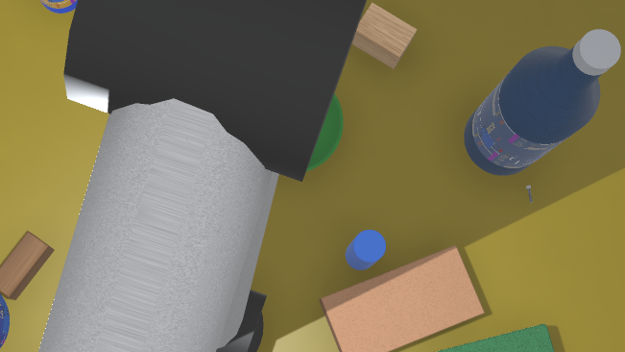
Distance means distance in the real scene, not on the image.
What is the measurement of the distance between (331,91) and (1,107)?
0.794m

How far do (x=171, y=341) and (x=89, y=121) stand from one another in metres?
0.739

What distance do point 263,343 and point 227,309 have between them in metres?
0.671

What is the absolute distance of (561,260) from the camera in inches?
41.77

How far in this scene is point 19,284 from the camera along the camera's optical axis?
99.1 centimetres

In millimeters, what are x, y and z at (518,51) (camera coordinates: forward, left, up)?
(1097, -210, 126)

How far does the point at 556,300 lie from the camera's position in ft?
3.456

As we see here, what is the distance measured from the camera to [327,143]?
105.6 centimetres

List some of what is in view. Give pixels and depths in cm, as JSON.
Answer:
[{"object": "block", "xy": [383, 36], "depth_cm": 104.7}, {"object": "cylinder", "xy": [365, 249], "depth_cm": 97.0}, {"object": "box", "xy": [400, 306], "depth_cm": 101.3}]

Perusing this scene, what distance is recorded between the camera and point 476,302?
3.340 ft

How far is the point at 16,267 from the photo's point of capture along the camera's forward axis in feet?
3.248

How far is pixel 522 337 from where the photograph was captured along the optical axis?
3.310 ft

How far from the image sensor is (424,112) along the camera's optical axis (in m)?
1.079

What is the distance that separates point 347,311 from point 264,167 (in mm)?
670

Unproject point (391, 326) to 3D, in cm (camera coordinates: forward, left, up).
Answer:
(100.9, -7.4, -14.1)
